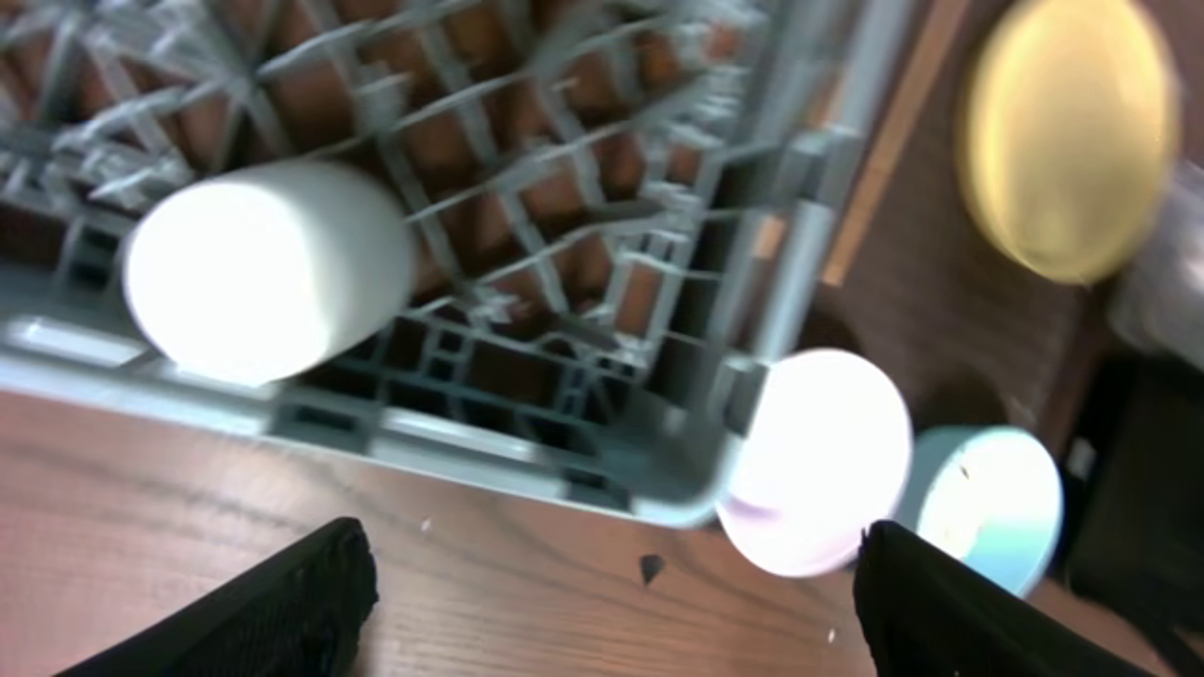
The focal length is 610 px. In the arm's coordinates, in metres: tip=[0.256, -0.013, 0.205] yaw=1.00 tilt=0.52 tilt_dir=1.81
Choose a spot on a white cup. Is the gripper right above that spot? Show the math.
White cup: at (269, 254)
Where the gripper would land: (444, 378)
Error right in the picture ≈ -0.057 m
Error up in the picture ≈ 0.049 m
Picture right, in the arm's axes = (cos(yaw), sin(yaw)) = (cos(1.00), sin(1.00)) = (0.540, 0.841)
Picture up, in the arm's axes = (-sin(yaw), cos(yaw)) = (-0.841, 0.540)
Move = error right × picture right + error up × picture up = -0.057 × (0.540, 0.841) + 0.049 × (-0.841, 0.540) = (-0.072, -0.021) m
Target = tip + move = (0.256, -0.013) + (-0.072, -0.021) = (0.184, -0.034) m
Length of the move = √((-0.072)² + (-0.021)²) = 0.075 m
Lined up (within 0.02 m)? 0.075 ≥ 0.02, so no
